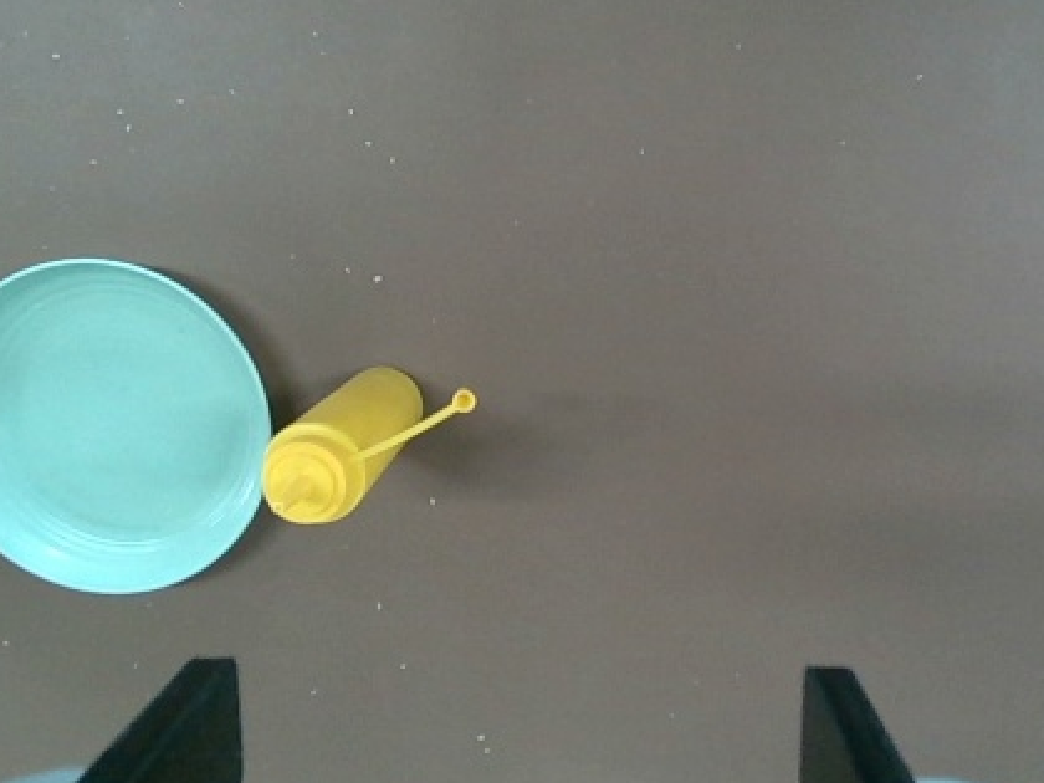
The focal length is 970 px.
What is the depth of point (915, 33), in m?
0.531
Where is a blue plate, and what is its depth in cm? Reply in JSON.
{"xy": [98, 401], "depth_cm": 56.6}
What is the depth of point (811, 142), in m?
0.541
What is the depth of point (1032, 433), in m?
0.565
